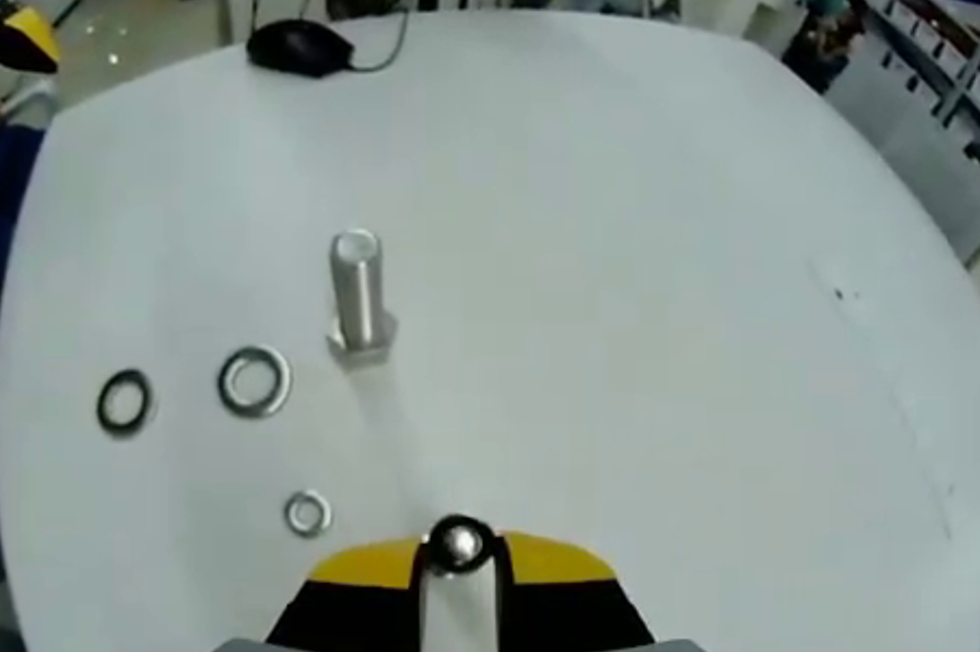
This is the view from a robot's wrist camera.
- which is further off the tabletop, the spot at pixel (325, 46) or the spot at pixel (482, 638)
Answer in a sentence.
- The spot at pixel (325, 46) is higher.
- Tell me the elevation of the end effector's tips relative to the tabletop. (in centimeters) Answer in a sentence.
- I'd estimate 5 cm.
